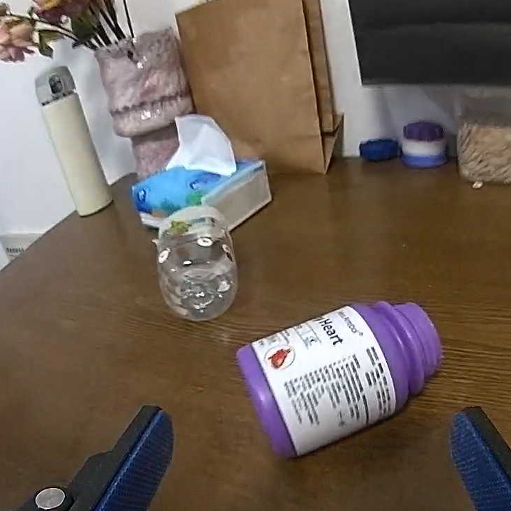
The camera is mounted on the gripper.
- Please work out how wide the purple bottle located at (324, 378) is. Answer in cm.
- It's about 5.9 cm across.
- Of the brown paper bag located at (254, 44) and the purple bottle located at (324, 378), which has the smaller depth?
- The purple bottle, it seems.
